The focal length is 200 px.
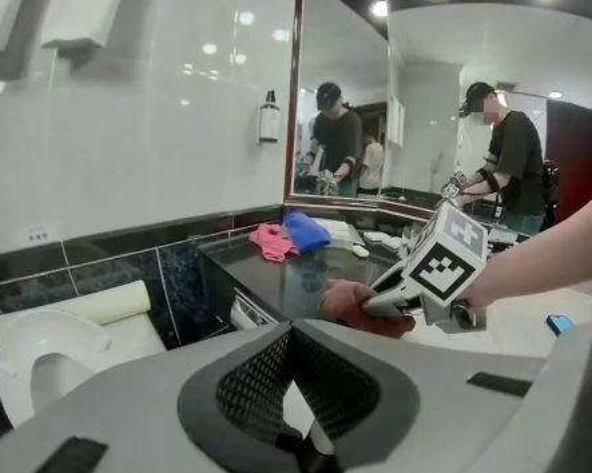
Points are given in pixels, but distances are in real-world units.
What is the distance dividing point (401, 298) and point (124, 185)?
58.9 centimetres

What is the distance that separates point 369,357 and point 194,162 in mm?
574

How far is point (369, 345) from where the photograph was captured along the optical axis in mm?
81

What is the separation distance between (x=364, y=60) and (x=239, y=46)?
497 mm

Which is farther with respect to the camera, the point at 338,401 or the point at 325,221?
the point at 325,221

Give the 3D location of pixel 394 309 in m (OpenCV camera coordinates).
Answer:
(0.139, 0.104, 0.264)

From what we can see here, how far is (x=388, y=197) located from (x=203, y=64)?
2.647 feet

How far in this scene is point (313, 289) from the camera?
0.435m

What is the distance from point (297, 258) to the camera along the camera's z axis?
56.2cm

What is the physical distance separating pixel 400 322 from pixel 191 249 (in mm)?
553

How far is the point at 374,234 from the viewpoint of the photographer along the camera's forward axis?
0.769 meters

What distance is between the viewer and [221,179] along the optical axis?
0.566 metres

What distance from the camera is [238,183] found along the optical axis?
2.021 feet

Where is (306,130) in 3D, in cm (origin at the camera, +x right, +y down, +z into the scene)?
(4.3, -40.6, 71.0)

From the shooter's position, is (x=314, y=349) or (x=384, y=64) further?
(x=384, y=64)

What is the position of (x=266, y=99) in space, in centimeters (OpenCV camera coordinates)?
(-9.0, -42.7, 54.5)

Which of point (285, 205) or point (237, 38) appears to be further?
point (285, 205)

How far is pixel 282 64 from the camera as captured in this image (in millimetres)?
576

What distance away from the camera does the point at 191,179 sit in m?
0.500

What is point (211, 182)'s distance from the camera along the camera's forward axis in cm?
54.6

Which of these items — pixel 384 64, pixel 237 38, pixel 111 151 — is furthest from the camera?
pixel 384 64

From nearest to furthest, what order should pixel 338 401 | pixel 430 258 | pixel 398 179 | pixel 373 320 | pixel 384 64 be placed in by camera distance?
1. pixel 338 401
2. pixel 430 258
3. pixel 373 320
4. pixel 384 64
5. pixel 398 179

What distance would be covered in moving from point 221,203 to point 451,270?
1.918 feet
